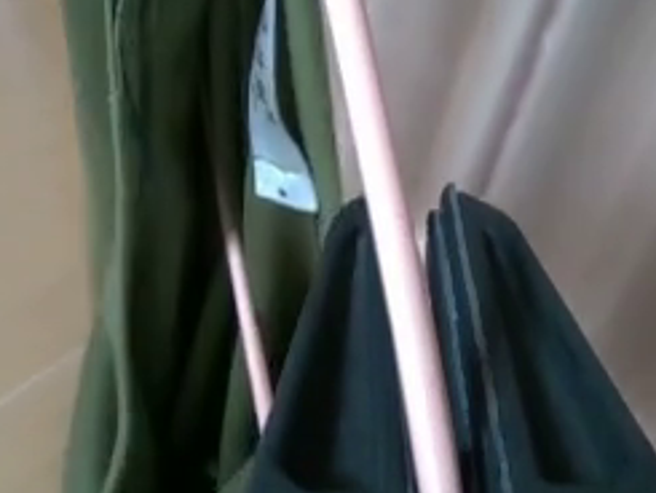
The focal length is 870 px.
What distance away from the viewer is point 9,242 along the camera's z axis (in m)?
1.303

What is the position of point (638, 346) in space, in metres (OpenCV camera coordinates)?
(0.373, 0.120, 1.030)

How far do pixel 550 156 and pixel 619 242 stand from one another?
12.1 cm

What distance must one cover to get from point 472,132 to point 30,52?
2.783 ft

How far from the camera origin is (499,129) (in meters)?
0.998

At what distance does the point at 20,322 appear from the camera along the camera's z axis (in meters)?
1.235

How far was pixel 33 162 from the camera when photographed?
4.526 feet

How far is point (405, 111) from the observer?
1058mm

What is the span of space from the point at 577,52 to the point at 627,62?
0.056m

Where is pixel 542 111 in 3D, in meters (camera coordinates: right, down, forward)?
(0.230, -0.145, 0.925)

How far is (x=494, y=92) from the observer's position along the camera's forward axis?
971 mm

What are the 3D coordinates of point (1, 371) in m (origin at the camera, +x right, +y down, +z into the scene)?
(-0.444, 0.170, 1.197)

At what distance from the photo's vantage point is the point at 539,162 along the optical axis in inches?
38.28

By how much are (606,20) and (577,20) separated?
32mm

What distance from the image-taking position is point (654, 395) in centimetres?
106.3

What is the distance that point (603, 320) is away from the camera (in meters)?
1.051
